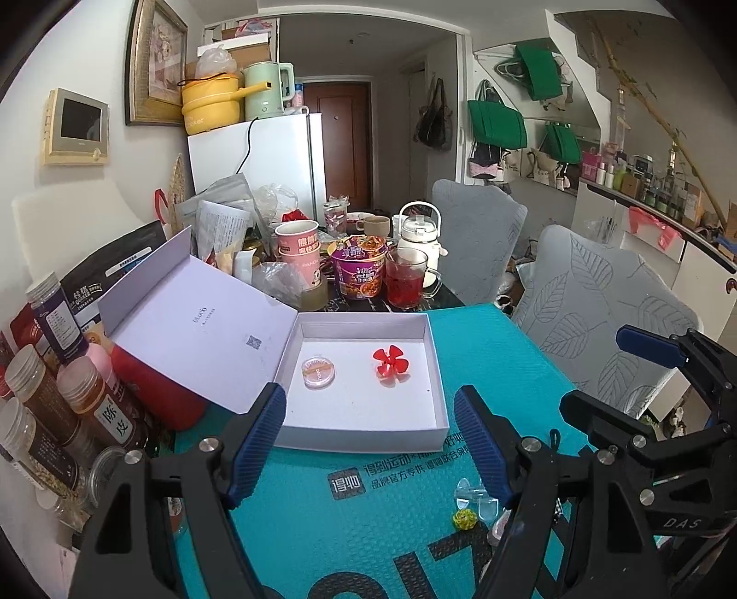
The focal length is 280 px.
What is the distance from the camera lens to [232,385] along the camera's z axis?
1.017ft

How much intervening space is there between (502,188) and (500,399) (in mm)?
1999

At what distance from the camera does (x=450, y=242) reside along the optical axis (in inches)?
36.46

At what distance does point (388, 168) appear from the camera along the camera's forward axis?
128.21 inches

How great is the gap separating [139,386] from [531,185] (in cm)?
256.7

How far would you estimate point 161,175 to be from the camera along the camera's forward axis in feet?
2.185

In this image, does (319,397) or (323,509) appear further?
(319,397)

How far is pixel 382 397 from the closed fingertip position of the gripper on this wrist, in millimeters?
280

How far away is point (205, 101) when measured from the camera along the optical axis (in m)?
0.640

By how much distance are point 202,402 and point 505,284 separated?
189.7 cm

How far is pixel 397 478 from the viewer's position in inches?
11.65

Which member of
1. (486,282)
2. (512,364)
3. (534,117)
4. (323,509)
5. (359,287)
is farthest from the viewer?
(534,117)

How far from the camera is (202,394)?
27.7 cm

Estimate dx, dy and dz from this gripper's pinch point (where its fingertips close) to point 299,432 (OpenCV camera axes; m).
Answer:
(-0.079, 0.106, 0.173)

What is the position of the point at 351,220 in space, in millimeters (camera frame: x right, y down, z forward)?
(-58, -346, 1025)

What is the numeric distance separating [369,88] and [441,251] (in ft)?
11.849

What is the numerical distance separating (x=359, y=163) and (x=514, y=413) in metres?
3.925

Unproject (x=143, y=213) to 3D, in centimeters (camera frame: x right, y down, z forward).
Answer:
(-61.4, -27.0, 56.0)

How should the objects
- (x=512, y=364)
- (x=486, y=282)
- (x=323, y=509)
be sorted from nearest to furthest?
(x=323, y=509) < (x=512, y=364) < (x=486, y=282)

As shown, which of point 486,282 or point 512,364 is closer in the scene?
point 512,364

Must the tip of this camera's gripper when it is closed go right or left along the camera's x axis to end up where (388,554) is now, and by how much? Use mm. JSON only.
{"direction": "right", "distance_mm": 23}

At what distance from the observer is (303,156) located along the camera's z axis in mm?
920

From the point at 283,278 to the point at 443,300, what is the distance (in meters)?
0.351

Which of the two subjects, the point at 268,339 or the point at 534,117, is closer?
the point at 268,339

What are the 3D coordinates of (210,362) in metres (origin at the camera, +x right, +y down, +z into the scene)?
(-0.195, 0.063, 0.311)

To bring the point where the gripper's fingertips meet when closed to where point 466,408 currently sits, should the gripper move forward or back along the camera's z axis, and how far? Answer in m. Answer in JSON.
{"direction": "back", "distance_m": 0.036}

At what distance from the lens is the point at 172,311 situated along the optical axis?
32.2 centimetres
